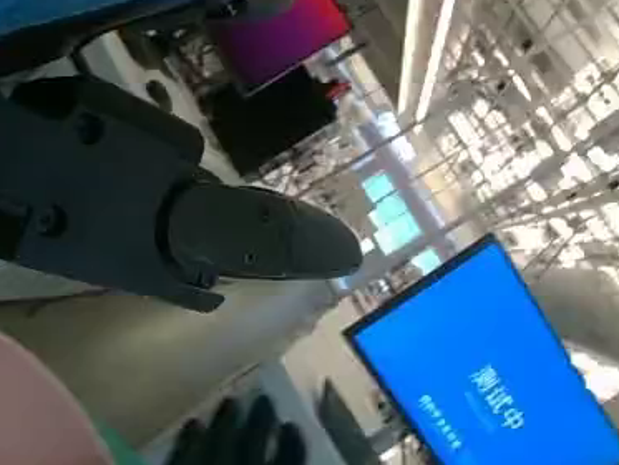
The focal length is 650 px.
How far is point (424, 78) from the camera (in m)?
5.729
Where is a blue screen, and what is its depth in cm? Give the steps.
Location: (488, 404)
Edge pixels: (421, 442), (563, 347)
Span in pixels = sqrt((563 - 421)^2 + (442 - 347)^2) = 171 px
Physical span ≈ 30.8 cm
Depth = focal length * physical span / span in pixels = 650 * 30.8 / 171 = 117.1 cm
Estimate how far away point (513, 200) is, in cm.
586.2
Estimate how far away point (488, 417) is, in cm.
115.2
